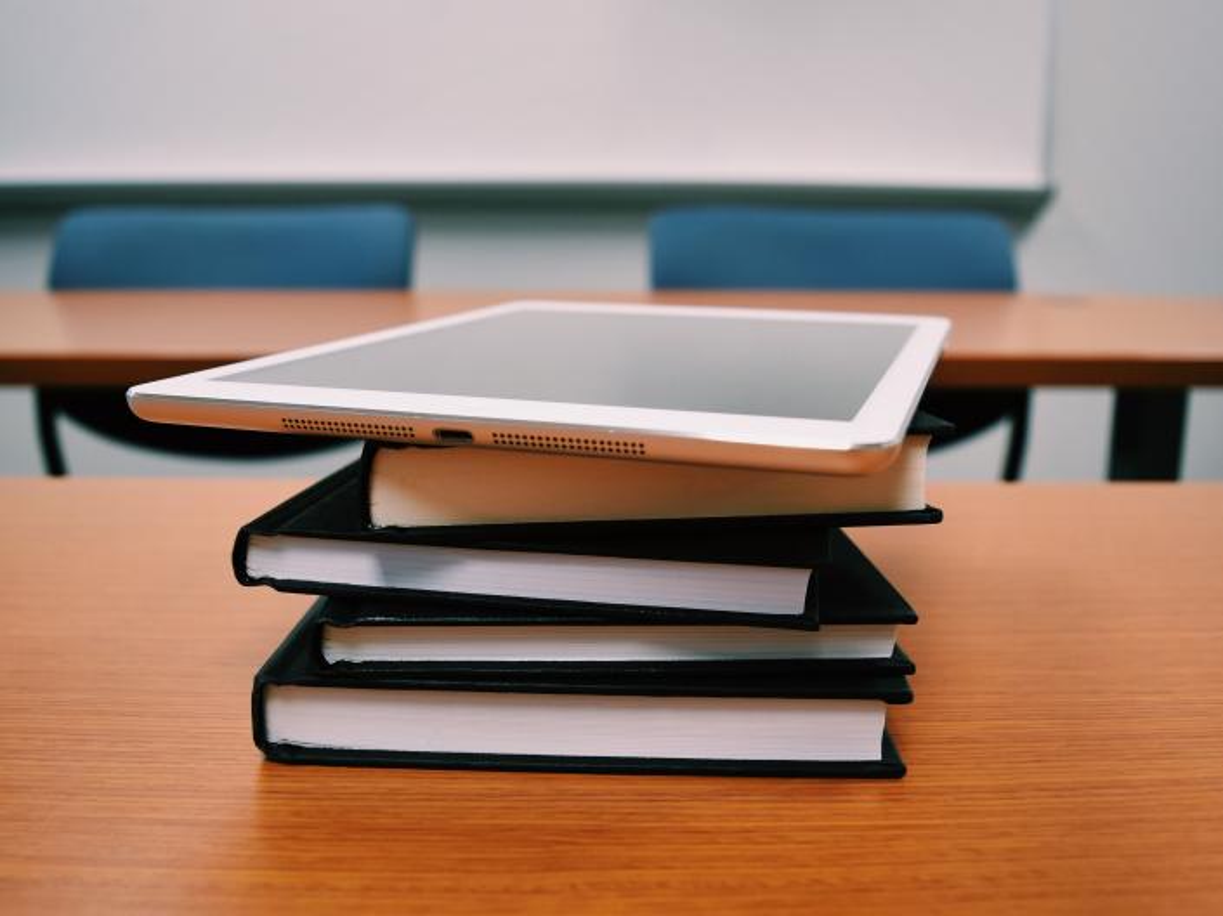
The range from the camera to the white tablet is 12.3 in.
